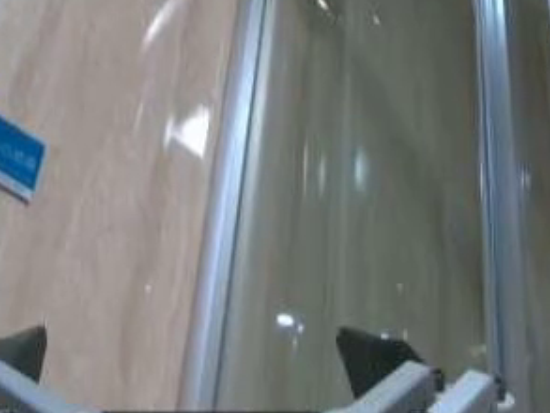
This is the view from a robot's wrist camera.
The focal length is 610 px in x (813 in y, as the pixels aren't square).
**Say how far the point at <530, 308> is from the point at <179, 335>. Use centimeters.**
41.5 centimeters.

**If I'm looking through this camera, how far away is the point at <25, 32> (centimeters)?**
71.3 centimeters.

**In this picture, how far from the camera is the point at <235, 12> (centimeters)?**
96.0 centimeters.

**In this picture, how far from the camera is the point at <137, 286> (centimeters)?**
73.3 centimeters.

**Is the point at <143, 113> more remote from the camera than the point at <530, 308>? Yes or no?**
Yes.

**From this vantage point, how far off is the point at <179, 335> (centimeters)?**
75.4 centimeters.

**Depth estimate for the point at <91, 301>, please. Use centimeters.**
68.8 centimeters.

